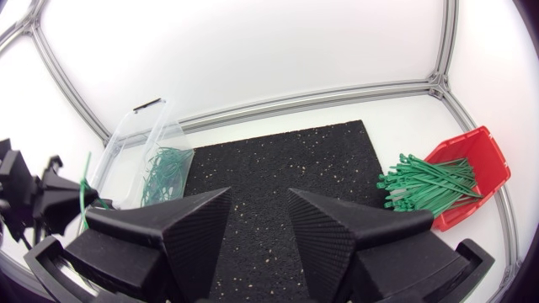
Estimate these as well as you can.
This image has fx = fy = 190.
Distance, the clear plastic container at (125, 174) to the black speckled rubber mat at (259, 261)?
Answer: around 39.6 centimetres
